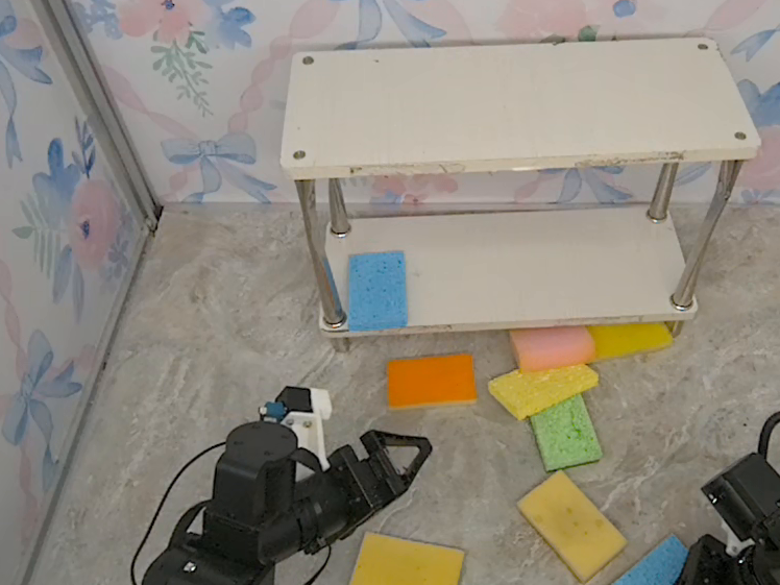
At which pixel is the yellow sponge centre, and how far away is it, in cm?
(569, 523), 89.3 cm
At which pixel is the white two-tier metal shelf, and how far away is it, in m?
(583, 100), 0.856 m
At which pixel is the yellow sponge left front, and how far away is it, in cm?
(424, 577), 85.6 cm
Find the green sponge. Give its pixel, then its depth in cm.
(565, 434), 96.7 cm
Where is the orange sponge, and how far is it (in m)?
(419, 381), 1.029 m
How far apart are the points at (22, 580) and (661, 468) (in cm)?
77.3
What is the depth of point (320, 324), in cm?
100.5
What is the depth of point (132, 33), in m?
1.026
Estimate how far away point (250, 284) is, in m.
1.135
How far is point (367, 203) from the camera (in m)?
1.257
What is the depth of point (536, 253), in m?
1.089
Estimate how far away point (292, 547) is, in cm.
66.5
